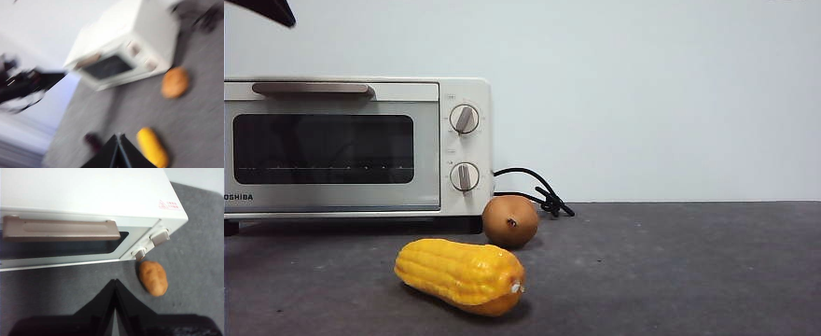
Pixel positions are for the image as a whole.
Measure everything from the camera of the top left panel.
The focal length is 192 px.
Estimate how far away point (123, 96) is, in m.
0.726
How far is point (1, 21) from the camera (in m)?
1.143
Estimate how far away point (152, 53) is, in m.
0.533
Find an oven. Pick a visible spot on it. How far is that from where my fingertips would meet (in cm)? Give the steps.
Where the fingertips would meet: pixel (120, 138), depth ≈ 13.4 cm
Oven: pixel (125, 47), depth ≈ 54.0 cm
Forward = object depth - fingertip depth = 54.0 - 13.4 = 40.6 cm
Right of the fingertips ≈ 1.5 cm
Down from the fingertips ≈ -17.8 cm
Straight-line distance = √(forward² + right² + down²) = √(40.6² + 1.5² + (-17.8)²) = 44.4 cm
